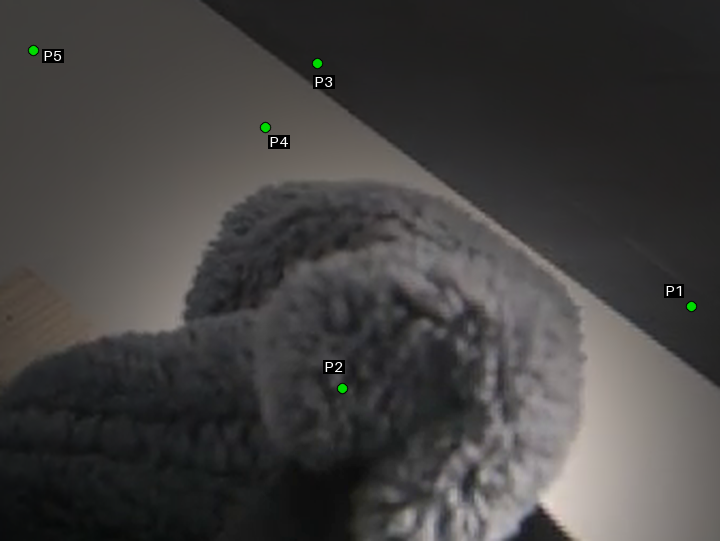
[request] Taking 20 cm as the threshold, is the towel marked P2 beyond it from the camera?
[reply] no
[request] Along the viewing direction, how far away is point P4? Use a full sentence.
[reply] Seen from the camera, point P4 lies at a depth of 61.8 cm.
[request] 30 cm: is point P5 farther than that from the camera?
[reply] yes
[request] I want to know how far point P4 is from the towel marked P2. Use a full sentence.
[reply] In the real scene, point P4 and the towel marked P2 are separated by 53.3 cm, point to point.
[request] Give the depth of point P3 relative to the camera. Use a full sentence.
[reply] Measured from the camera, point P3 is 127.1 cm away.
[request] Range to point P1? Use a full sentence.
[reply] Looking through the camera, point P1 is about 115.3 cm away.
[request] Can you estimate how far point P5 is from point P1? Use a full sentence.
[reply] Point P1 and point P5 are 79.5 cm apart.
